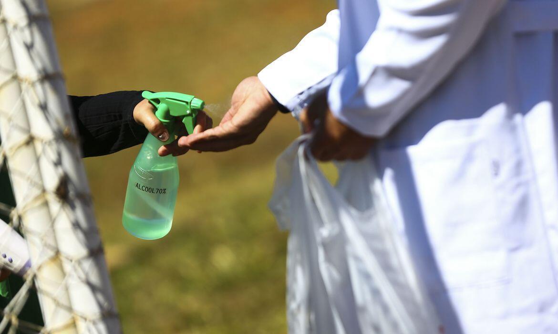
Length of the straight line joining the spray nozzle at column 175, row 108 and the coat pocket at column 450, row 213 in m? Number only.

0.47

gripper aperture needed for the hand holding spray bottle at column 158, row 170 in m? Number only.

0.08

What's the end-to-end length of the spray nozzle in m? Number only.

0.09

how long the coat pocket is in m? Number only.

0.21

Estimate the camera's range to the hand holding spray bottle at column 158, row 170. Answer in m. Number only.

1.50

